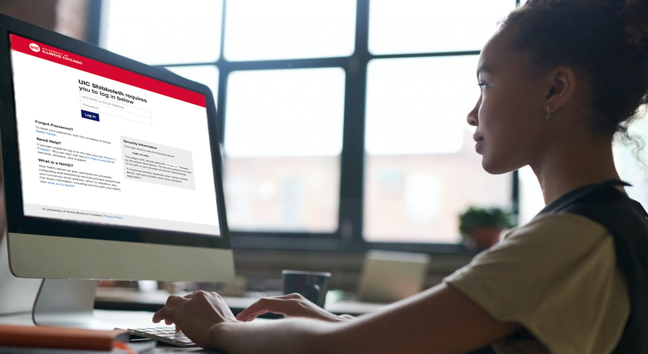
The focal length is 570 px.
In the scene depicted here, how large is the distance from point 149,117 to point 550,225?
2.28 ft

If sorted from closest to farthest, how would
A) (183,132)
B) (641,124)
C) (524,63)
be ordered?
(524,63), (183,132), (641,124)

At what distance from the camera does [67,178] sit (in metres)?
0.87

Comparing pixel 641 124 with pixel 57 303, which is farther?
pixel 641 124

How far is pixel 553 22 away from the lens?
0.86m

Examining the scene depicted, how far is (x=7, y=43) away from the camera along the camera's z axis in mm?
845

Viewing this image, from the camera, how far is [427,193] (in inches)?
153

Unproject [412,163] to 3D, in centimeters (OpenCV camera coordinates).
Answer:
(60, -9, 386)

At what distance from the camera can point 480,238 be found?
11.1ft

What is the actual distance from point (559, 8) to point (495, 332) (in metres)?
0.52

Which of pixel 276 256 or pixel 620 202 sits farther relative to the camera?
pixel 276 256

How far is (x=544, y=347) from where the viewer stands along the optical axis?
0.64 metres

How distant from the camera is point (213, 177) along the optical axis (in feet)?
3.69

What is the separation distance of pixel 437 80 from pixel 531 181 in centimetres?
102

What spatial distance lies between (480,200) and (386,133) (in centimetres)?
78

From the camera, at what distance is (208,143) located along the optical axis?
1135 millimetres

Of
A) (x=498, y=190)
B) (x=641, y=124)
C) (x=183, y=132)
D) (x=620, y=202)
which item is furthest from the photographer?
(x=498, y=190)

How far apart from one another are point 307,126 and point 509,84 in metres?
3.16

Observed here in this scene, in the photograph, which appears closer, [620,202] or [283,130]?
[620,202]

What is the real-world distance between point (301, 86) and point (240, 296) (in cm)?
239

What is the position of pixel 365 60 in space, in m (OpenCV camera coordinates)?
(0.29, -0.81, 3.95)

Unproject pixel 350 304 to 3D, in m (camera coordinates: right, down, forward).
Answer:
(0.08, 0.40, 1.76)

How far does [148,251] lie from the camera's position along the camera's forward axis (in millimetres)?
976
